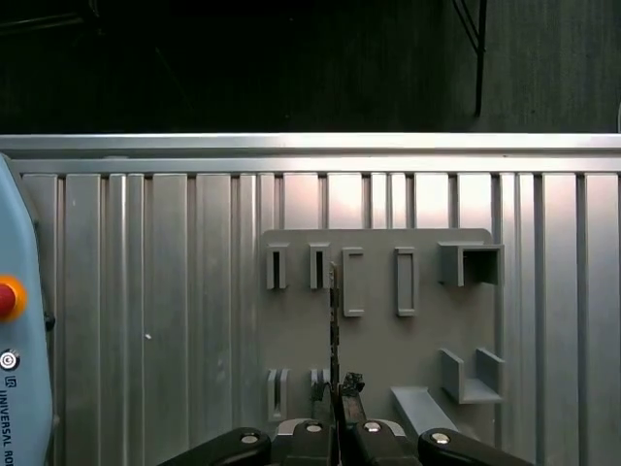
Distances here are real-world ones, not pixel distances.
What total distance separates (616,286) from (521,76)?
107.1 cm

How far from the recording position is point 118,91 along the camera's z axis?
1.151m

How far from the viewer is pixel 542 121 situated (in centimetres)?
118.2

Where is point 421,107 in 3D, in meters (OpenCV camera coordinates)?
(0.341, -0.398, 1.164)

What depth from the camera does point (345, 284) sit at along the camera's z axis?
32.9 centimetres

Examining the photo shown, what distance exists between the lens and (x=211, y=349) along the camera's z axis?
344 millimetres

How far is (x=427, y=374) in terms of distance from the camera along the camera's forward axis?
34.0 cm

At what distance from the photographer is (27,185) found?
34.1cm

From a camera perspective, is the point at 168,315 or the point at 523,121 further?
the point at 523,121

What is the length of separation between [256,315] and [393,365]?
12.9 centimetres

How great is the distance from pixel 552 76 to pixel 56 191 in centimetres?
138.2

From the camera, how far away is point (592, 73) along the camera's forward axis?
1194mm

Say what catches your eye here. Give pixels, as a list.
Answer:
- ram [335,320]

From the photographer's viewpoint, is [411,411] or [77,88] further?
[77,88]

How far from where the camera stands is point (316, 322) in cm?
33.9

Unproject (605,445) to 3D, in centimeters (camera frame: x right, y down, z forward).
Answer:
(26.9, 18.8, 34.6)

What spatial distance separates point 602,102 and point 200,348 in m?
1.421

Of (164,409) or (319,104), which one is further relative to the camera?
(319,104)
